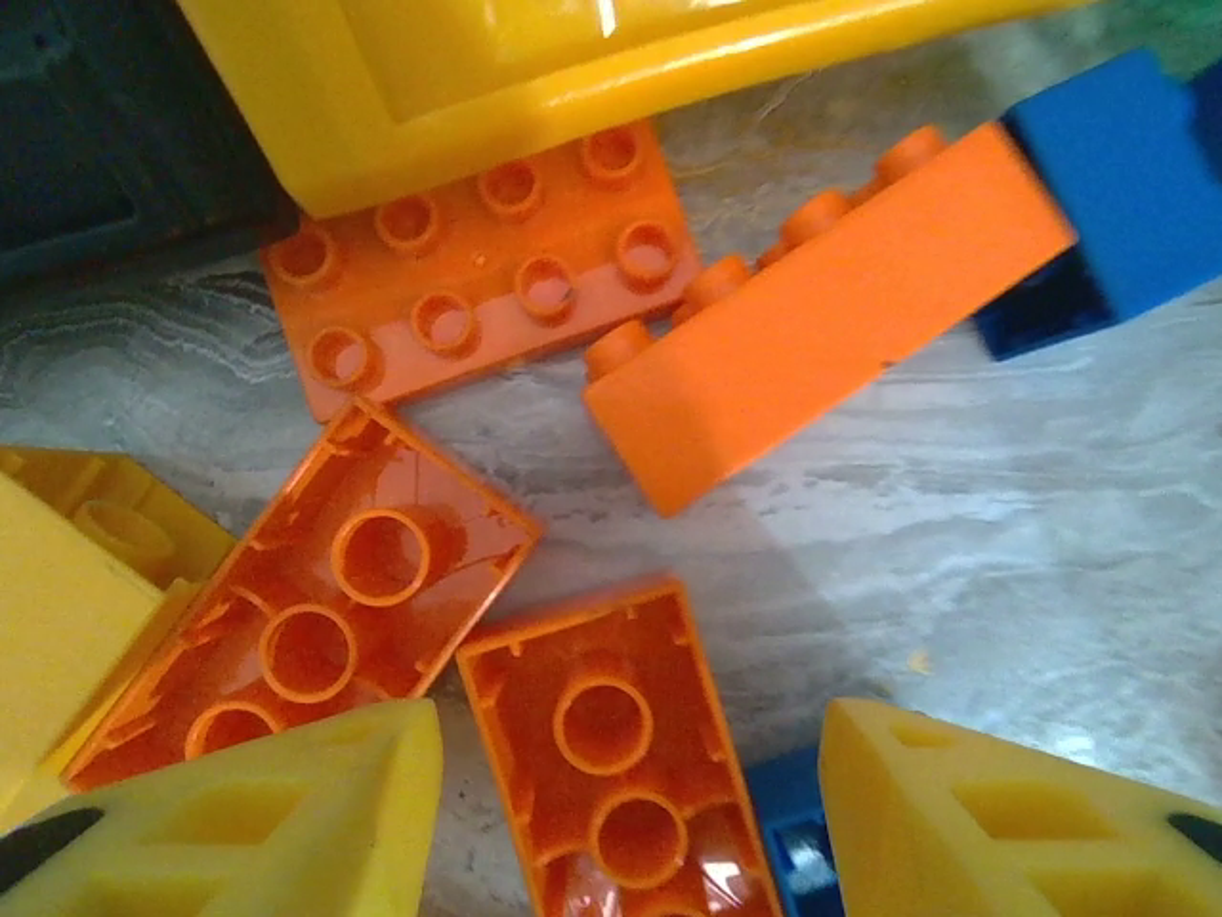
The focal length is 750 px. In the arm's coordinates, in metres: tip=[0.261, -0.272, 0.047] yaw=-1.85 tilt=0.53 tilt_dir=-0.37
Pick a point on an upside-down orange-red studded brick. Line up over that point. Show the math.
Upside-down orange-red studded brick: at (611, 755)
Spot straight below the gripper: (627, 723)
Error right in the picture ≈ -0.002 m
Error up in the picture ≈ -0.005 m
Picture right, in the arm's axes = (cos(yaw), sin(yaw)) = (cos(-1.85), sin(-1.85)) = (-0.276, -0.961)
Picture up, in the arm's axes = (-sin(yaw), cos(yaw)) = (0.961, -0.276)
Move = error right × picture right + error up × picture up = -0.002 × (-0.276, -0.961) + (-0.005) × (0.961, -0.276) = (-0.004, 0.003) m
Target = tip + move = (0.261, -0.272) + (-0.004, 0.003) = (0.257, -0.269) m
Length of the move = √((-0.004)² + 0.003²) = 0.005 m
Lined up before moving (within 0.02 m)? 0.005 < 0.02, so yes
